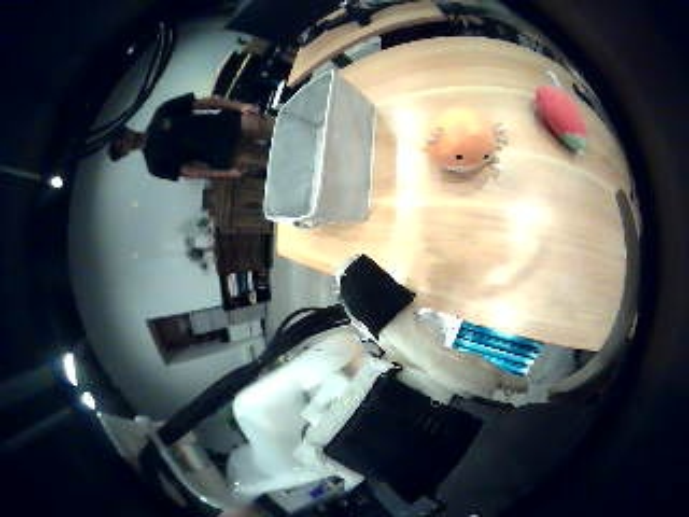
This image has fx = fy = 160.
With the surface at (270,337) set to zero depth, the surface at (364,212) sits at -264.1 cm.
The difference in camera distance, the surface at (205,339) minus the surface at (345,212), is 190.3 cm.
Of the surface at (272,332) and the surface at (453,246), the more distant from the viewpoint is the surface at (272,332).
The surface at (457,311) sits 26.7 cm from the camera.
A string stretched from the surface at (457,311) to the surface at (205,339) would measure 375.1 cm.
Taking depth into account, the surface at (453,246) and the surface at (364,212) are 20.5 cm apart.
